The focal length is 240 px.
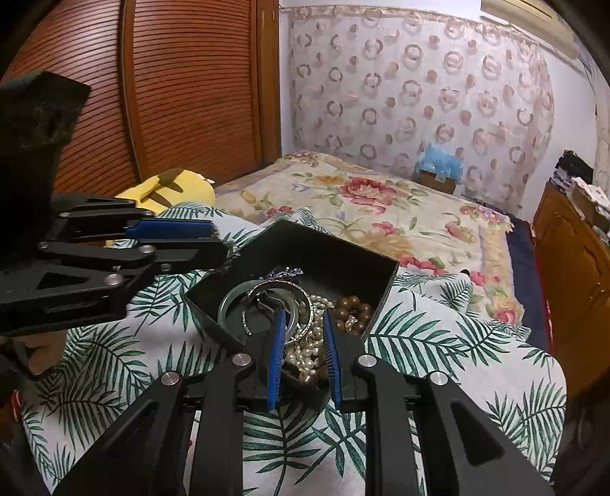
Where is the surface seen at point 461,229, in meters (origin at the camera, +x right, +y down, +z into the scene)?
(0.665, -0.116, 0.826)

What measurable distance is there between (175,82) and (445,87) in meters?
1.749

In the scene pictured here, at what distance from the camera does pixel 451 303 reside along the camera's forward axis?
1.467ft

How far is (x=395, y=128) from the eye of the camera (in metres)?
1.582

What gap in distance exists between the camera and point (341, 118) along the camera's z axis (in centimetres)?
175.8

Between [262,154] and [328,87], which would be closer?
[262,154]

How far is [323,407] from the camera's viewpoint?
136 mm

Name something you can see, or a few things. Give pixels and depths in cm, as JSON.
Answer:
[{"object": "black box", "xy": [343, 256], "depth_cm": 21.2}]

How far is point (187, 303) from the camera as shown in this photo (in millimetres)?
164

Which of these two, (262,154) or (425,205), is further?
(262,154)

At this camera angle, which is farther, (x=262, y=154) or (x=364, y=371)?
(x=262, y=154)

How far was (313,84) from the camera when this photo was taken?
5.453 feet

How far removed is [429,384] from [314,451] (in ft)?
0.387

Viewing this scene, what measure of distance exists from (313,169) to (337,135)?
960mm

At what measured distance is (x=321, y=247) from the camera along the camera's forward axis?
0.727 feet

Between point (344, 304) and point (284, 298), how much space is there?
5.3 centimetres

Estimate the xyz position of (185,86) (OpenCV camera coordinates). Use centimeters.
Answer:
(-48.8, -70.4, 68.6)

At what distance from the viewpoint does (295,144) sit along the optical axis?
7.038ft
